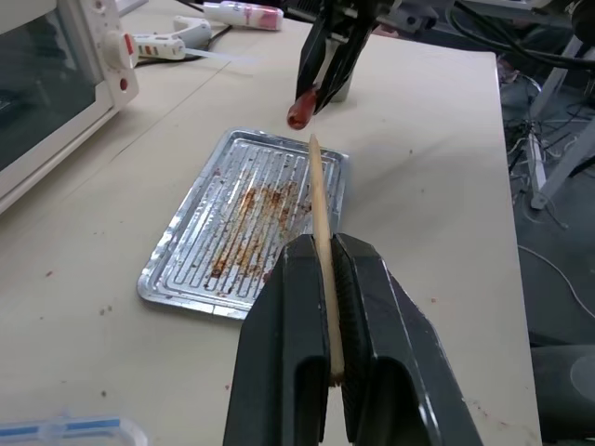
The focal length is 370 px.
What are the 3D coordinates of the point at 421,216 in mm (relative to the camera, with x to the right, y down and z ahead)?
(118, -8, 340)

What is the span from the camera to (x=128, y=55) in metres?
0.365

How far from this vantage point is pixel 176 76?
512mm

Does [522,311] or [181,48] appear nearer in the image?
[522,311]

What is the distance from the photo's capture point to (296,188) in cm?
34.5

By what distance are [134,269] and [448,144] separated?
14.53 inches

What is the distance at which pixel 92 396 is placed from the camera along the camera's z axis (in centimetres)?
20.9

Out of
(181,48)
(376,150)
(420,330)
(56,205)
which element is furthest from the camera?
(181,48)

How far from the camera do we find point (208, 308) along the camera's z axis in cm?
24.5

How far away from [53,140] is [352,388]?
1.169 feet

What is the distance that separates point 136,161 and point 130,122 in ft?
0.247

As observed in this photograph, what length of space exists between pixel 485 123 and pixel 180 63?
17.52 inches

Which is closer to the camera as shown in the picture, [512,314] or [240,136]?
[512,314]

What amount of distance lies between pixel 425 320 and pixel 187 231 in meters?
0.259

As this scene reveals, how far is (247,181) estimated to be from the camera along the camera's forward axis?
35.2cm

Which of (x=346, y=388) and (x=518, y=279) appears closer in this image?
(x=346, y=388)

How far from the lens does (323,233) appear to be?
0.099 m

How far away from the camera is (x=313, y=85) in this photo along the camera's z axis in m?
0.284

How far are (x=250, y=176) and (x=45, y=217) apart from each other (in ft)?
0.598

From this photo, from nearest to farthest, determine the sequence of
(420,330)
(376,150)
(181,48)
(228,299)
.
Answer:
(420,330)
(228,299)
(376,150)
(181,48)

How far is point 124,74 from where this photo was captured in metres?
0.386

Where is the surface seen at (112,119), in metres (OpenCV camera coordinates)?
(-0.209, -0.123, 0.417)

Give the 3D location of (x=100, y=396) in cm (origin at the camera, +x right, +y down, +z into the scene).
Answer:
(-11.2, 9.9, 20.9)
